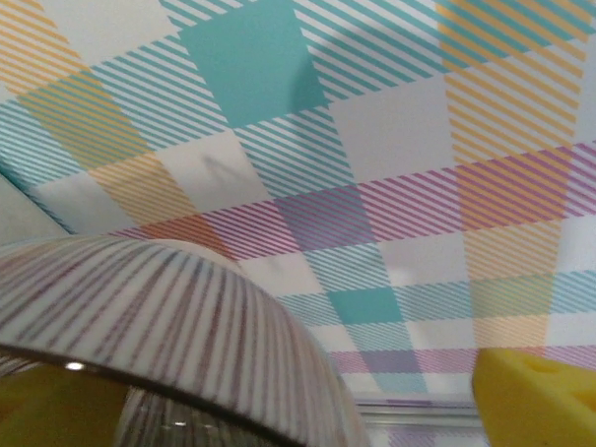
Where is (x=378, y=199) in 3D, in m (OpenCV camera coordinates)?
(0.077, -0.023, 0.373)

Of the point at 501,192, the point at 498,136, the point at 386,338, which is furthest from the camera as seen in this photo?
the point at 386,338

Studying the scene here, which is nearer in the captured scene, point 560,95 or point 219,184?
point 560,95

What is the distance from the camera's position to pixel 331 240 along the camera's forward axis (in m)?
0.429

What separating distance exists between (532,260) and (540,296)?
0.075m

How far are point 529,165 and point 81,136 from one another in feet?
1.318

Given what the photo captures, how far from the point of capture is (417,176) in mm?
347

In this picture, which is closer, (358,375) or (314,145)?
(314,145)

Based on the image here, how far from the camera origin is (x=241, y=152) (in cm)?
35.3

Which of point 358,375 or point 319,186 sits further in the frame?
point 358,375

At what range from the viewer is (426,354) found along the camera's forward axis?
0.601 m

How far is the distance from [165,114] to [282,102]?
0.344ft

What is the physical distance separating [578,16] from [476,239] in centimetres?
21.4

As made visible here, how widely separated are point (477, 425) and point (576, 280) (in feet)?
1.433

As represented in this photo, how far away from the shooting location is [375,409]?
0.790m

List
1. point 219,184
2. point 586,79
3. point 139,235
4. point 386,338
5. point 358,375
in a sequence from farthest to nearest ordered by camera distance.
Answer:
1. point 358,375
2. point 386,338
3. point 139,235
4. point 219,184
5. point 586,79

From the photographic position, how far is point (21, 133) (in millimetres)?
366

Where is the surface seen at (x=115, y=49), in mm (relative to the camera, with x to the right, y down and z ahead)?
(-140, -133, 293)

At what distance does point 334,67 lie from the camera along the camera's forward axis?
28.2 cm

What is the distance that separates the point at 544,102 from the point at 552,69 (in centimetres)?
2.6

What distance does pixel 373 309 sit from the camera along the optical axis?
525 millimetres

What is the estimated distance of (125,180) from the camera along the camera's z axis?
398mm

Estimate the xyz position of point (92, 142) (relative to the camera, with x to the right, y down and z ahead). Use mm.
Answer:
(-196, -78, 365)
